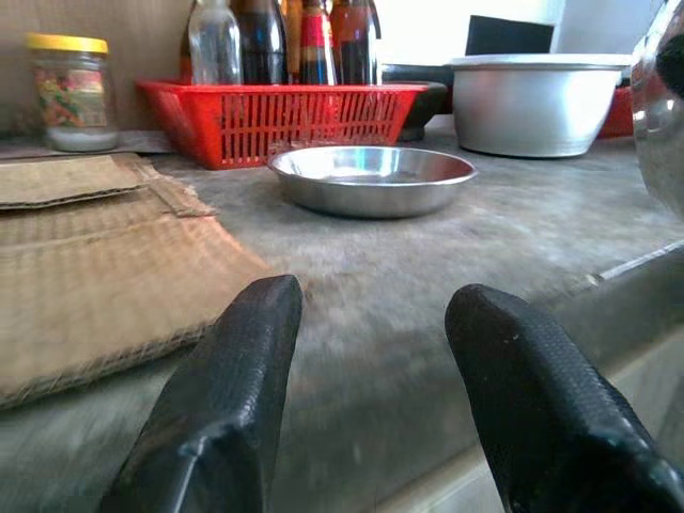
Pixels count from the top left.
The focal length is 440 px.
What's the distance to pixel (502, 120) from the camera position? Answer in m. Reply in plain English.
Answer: It's roughly 0.55 m from the lens.
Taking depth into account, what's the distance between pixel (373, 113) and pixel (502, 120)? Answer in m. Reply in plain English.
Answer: Close to 0.17 m.
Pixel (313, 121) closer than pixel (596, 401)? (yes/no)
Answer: no
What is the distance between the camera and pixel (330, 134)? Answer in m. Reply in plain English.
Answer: Approximately 0.51 m.
